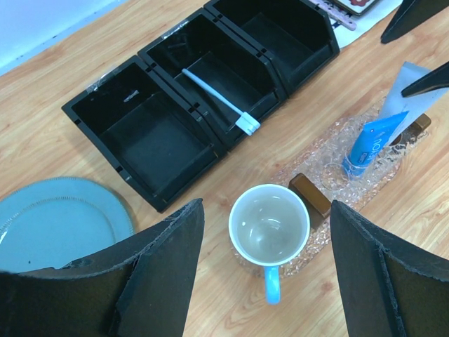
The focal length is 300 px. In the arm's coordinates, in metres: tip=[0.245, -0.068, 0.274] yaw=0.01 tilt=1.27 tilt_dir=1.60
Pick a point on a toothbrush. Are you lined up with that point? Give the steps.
Toothbrush: pixel (248, 123)
Going straight down, the gripper lands at: (274, 255)
Error right in the picture ~ -0.036 m
Error up in the picture ~ 0.167 m
Picture right, in the arm's axes = (cos(yaw), sin(yaw)) = (cos(0.01), sin(0.01)) = (1.000, 0.010)
Picture up, in the arm's axes = (-sin(yaw), cos(yaw)) = (-0.010, 1.000)
Move = error right * picture right + error up * picture up = -0.036 * (1.000, 0.010) + 0.167 * (-0.010, 1.000) = (-0.038, 0.167) m
Goal = tip + move = (0.245, -0.068) + (-0.038, 0.167) = (0.207, 0.099) m
Length of the move = sqrt((-0.038)**2 + 0.167**2) = 0.171 m
Lined up (within 0.02 m)? 0.171 >= 0.02, so no
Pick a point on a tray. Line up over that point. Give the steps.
Tray: pixel (331, 168)
Going straight down, the gripper lands at: (274, 255)
Error right in the picture ~ 0.080 m
Error up in the picture ~ 0.129 m
Picture right, in the arm's axes = (cos(yaw), sin(yaw)) = (cos(0.01), sin(0.01)) = (1.000, 0.010)
Picture up, in the arm's axes = (-sin(yaw), cos(yaw)) = (-0.010, 1.000)
Move = error right * picture right + error up * picture up = 0.080 * (1.000, 0.010) + 0.129 * (-0.010, 1.000) = (0.079, 0.130) m
Goal = tip + move = (0.245, -0.068) + (0.079, 0.130) = (0.324, 0.062) m
Length of the move = sqrt(0.079**2 + 0.130**2) = 0.152 m
Already lined up (within 0.02 m)? 0.152 >= 0.02, so no
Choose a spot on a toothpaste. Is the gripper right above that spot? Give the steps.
Toothpaste: pixel (377, 137)
Going straight down, the gripper lands at: (274, 255)
Error right in the picture ~ 0.103 m
Error up in the picture ~ 0.106 m
Picture right, in the arm's axes = (cos(yaw), sin(yaw)) = (cos(0.01), sin(0.01)) = (1.000, 0.010)
Picture up, in the arm's axes = (-sin(yaw), cos(yaw)) = (-0.010, 1.000)
Move = error right * picture right + error up * picture up = 0.103 * (1.000, 0.010) + 0.106 * (-0.010, 1.000) = (0.102, 0.107) m
Goal = tip + move = (0.245, -0.068) + (0.102, 0.107) = (0.347, 0.039) m
Length of the move = sqrt(0.102**2 + 0.107**2) = 0.148 m
Lined up (within 0.02 m)? 0.148 >= 0.02, so no
